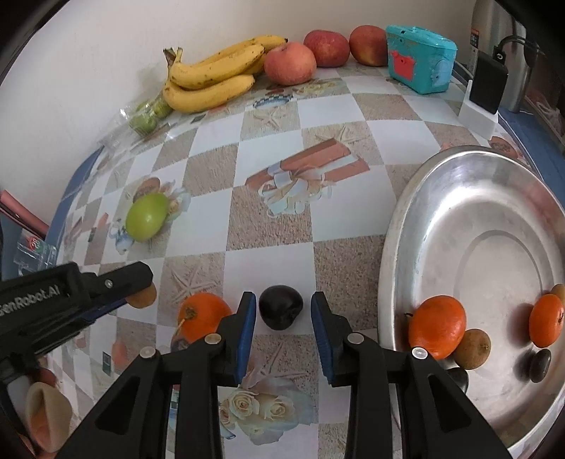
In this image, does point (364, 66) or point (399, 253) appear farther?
point (364, 66)

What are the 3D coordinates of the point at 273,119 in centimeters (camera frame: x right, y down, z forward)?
(-0.8, -13.6, 21.2)

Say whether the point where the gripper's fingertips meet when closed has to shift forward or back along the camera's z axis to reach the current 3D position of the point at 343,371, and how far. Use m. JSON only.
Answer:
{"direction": "back", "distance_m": 0.064}

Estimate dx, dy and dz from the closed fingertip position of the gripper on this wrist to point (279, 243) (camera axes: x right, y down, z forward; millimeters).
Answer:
(-2, -36, 23)

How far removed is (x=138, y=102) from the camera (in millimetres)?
340

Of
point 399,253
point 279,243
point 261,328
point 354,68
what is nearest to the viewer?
point 399,253

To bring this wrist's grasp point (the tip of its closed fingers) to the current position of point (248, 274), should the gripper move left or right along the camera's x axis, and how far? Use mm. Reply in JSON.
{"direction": "left", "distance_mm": 24}

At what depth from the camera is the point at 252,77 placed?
24.0 centimetres

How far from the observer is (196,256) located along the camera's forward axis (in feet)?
0.549

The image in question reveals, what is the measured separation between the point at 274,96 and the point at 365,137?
143mm

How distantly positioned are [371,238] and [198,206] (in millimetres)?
150

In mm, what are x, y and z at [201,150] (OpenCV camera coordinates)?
(-92, -107, 222)

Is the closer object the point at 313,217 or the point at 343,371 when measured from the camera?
the point at 343,371

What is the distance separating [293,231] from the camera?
0.504ft

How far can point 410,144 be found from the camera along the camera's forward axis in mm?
156

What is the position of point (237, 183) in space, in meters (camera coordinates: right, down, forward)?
(-0.040, -0.053, 0.187)

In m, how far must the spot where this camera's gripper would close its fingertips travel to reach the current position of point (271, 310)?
0.012

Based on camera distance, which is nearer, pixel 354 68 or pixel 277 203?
pixel 277 203

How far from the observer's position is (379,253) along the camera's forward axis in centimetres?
13.1

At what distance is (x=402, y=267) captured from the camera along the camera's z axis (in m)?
0.102

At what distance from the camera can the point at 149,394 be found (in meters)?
0.045

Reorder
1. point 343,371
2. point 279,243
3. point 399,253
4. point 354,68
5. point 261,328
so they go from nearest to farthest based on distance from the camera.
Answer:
point 343,371
point 399,253
point 261,328
point 279,243
point 354,68

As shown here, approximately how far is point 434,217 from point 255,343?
0.148m

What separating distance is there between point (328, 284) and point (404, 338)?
2.29 inches

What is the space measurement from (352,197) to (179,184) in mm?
177

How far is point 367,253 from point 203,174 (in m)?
0.172

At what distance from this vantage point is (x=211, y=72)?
0.732ft
